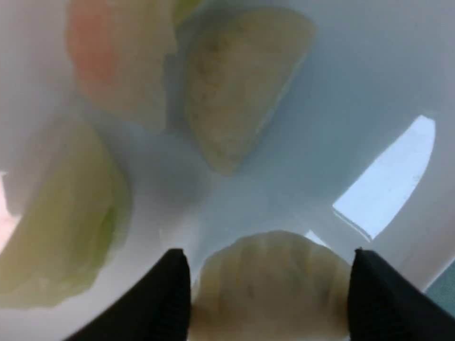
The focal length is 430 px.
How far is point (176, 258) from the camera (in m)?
0.109
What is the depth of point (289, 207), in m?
0.160
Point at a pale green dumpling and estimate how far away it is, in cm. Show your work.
Position in the image: (44, 268)
Edges: (32, 307), (96, 133)
Span in pixels = √((96 − 32)² + (307 − 133)²) = 185 px
True span ≈ 5.8 cm
Depth = focal length × true span ÷ span in pixels = 430 × 5.8 ÷ 185 = 13.5 cm
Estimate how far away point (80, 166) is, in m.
0.131
